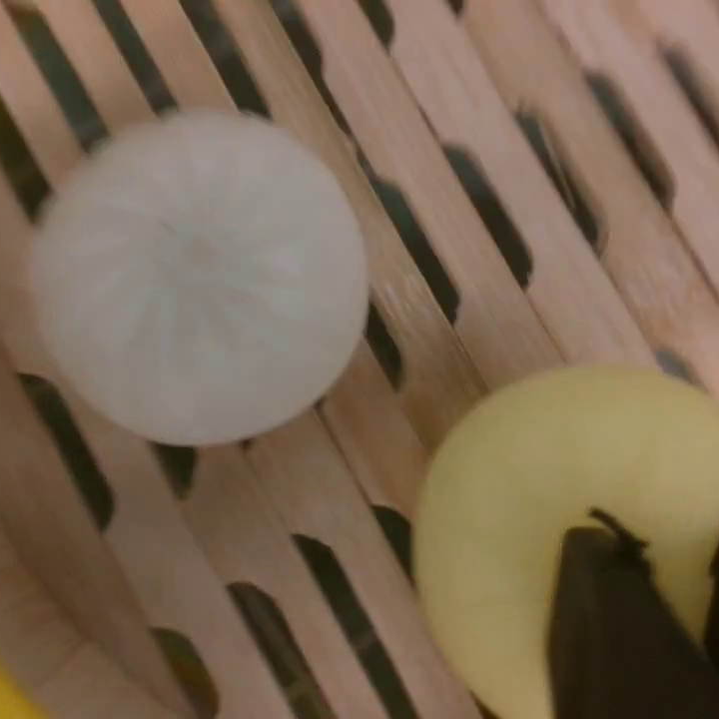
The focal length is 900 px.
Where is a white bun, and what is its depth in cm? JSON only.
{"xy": [199, 276], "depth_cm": 12.6}
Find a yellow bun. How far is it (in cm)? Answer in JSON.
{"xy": [564, 449], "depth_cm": 12.4}
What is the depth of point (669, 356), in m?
0.157
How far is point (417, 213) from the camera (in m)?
0.159
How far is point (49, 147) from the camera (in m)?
0.159
